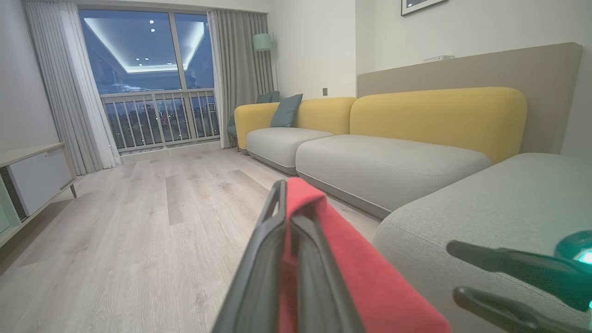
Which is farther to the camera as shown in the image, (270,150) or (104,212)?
(270,150)

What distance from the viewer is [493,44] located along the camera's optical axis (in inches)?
65.06

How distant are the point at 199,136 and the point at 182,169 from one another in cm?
145.7

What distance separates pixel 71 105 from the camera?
2.652 meters

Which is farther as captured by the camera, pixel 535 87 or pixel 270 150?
pixel 270 150

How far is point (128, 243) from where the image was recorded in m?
1.250

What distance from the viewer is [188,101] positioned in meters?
3.890

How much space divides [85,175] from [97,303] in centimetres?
271.6

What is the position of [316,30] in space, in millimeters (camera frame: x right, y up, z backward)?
(302, 1733, -3015)

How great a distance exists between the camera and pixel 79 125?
2.739 metres

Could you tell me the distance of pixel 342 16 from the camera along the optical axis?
2.572 meters

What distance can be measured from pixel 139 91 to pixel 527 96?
441.4 centimetres

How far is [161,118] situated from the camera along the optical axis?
368.9cm

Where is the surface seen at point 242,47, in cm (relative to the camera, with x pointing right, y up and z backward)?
(-88.6, 193.2, -388.3)

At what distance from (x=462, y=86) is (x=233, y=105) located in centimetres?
331.4

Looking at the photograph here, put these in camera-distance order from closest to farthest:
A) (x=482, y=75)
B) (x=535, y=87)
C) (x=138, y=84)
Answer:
(x=535, y=87) → (x=482, y=75) → (x=138, y=84)

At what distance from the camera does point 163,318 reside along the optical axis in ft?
2.533

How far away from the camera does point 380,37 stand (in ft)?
8.282

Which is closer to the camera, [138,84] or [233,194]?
[233,194]

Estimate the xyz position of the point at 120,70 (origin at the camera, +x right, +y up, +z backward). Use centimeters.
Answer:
(-257.6, 133.2, -329.2)

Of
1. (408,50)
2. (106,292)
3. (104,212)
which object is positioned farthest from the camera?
(408,50)

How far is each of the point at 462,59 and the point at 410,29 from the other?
88.0 cm

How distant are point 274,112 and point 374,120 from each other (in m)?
1.627
